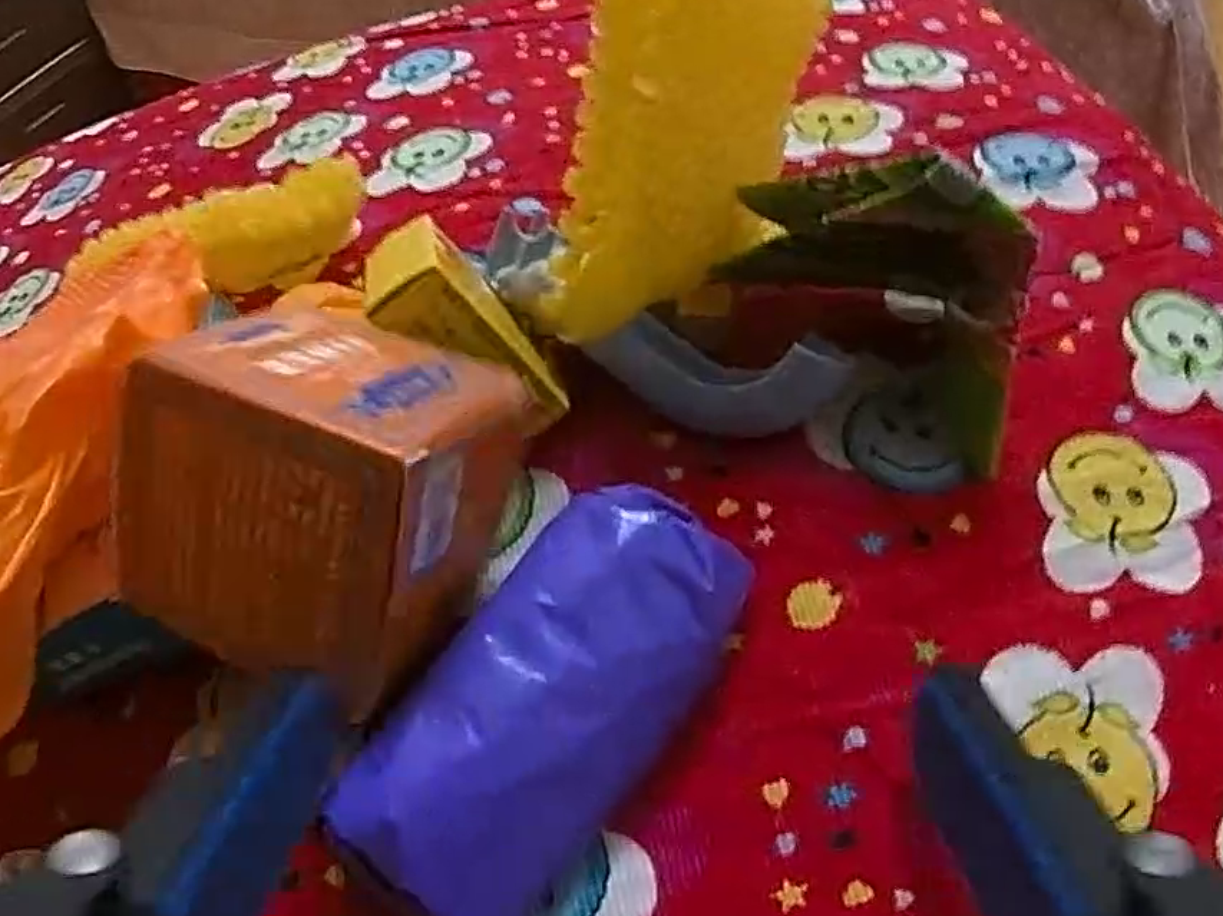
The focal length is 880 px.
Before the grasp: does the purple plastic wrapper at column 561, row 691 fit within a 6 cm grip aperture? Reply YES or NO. YES.
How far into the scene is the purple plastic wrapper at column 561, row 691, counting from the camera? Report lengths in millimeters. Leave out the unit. 118
